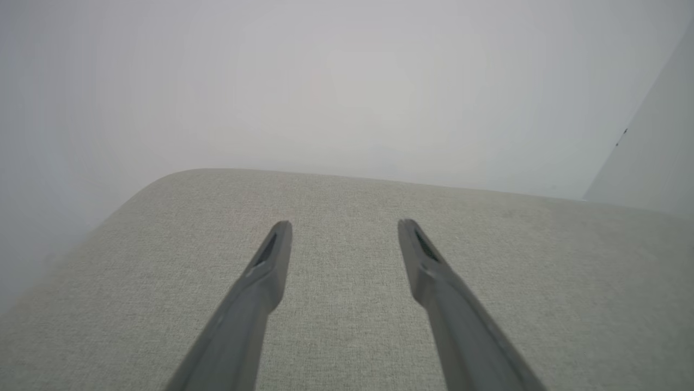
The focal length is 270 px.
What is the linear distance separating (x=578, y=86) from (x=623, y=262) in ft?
1.538

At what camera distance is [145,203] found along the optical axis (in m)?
0.376

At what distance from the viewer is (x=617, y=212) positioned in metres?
0.471

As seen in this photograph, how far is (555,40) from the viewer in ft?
1.798

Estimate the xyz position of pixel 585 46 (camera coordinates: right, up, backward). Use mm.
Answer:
(528, 328, -558)

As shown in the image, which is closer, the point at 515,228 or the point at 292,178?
the point at 515,228

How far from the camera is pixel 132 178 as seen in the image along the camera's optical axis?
637 mm

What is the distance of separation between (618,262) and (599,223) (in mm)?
110

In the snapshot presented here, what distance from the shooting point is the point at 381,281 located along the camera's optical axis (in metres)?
0.273

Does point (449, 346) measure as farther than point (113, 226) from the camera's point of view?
No

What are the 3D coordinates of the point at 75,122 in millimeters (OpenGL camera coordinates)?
(-606, 161, -558)

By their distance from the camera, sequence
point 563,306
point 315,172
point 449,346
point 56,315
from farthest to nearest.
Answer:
1. point 315,172
2. point 563,306
3. point 56,315
4. point 449,346

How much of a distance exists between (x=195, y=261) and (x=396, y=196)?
0.292 meters

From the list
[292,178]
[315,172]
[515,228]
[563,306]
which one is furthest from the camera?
[315,172]

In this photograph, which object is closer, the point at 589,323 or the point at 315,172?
the point at 589,323

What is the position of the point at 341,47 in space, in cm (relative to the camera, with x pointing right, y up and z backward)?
(-1.2, 30.1, -52.9)

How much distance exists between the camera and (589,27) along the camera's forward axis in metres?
0.538

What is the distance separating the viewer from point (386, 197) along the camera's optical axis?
0.427 metres

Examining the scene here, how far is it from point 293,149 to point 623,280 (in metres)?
0.599

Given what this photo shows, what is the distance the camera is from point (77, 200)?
0.653m

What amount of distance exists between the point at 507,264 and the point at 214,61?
24.28 inches

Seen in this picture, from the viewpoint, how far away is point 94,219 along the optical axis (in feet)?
2.239

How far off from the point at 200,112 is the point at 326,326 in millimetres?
548
